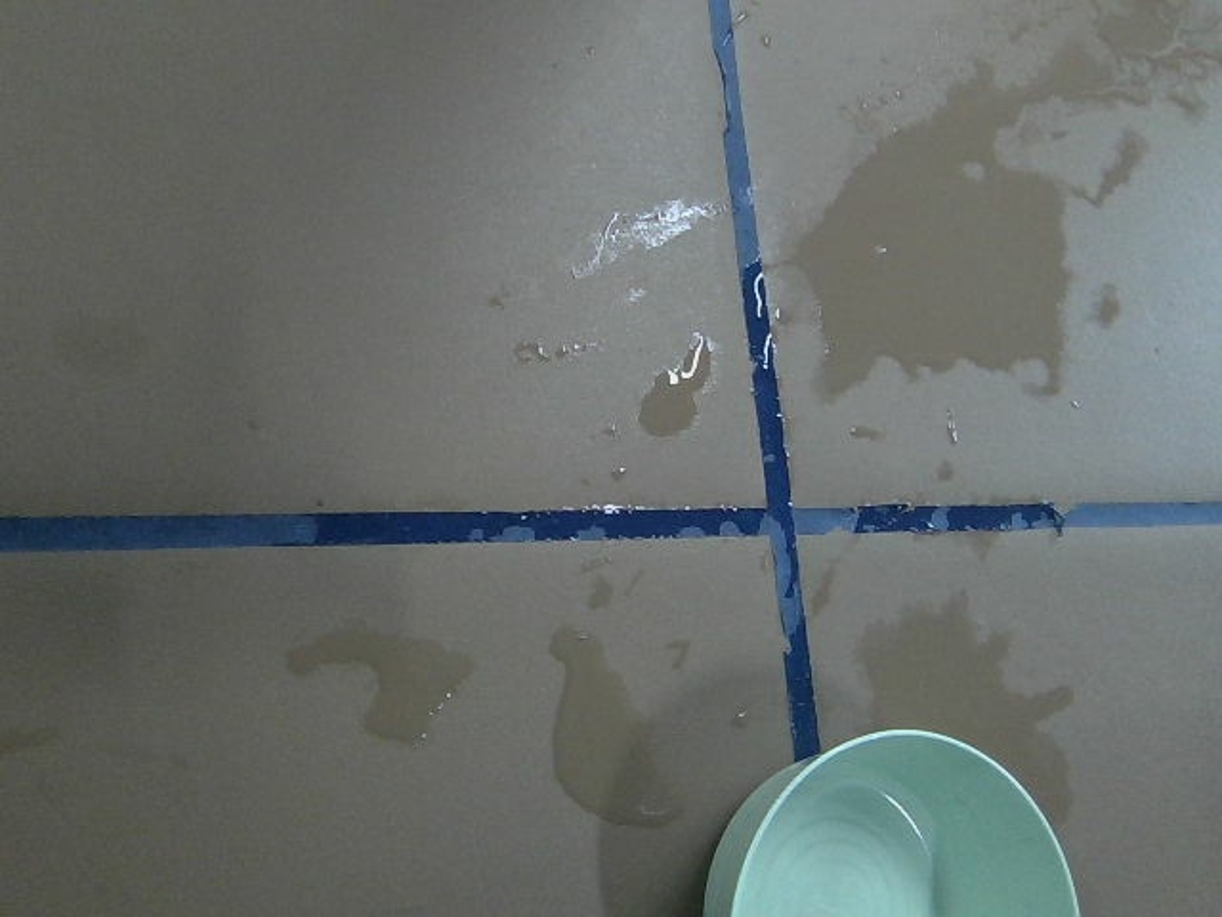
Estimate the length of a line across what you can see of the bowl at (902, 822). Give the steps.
Physical size ≈ 10.0 cm
Opposite edges: (730, 823), (1047, 823)
Apparent size = 1047 − 730 = 317 px
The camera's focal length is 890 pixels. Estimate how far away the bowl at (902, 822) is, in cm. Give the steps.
Depth = focal length × physical size / apparent size = 890 × 10.0 / 317 = 28.1 cm
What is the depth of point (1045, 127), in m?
0.41
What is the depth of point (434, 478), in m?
0.29
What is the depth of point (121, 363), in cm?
26.6
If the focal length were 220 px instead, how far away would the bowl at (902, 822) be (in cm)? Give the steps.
Depth = focal length × physical size / apparent size = 220 × 10.0 / 317 = 6.9 cm
